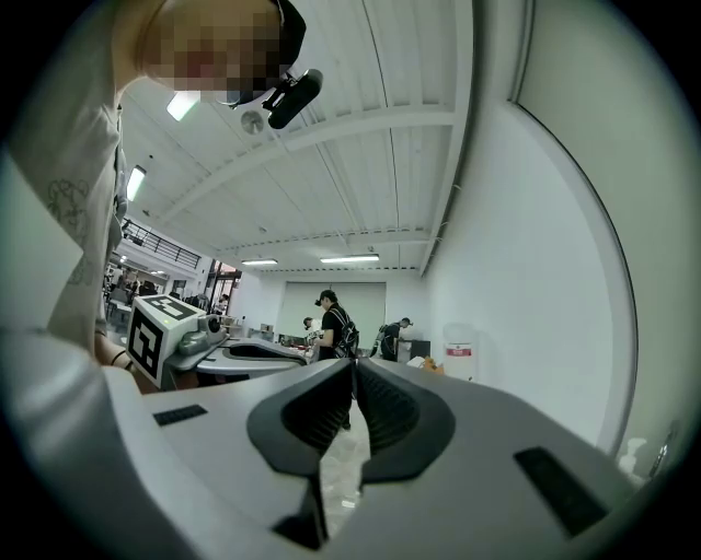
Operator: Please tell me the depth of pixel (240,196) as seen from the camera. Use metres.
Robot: 2.14
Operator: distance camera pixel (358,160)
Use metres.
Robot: 1.58
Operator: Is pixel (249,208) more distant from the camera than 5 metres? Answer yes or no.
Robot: no
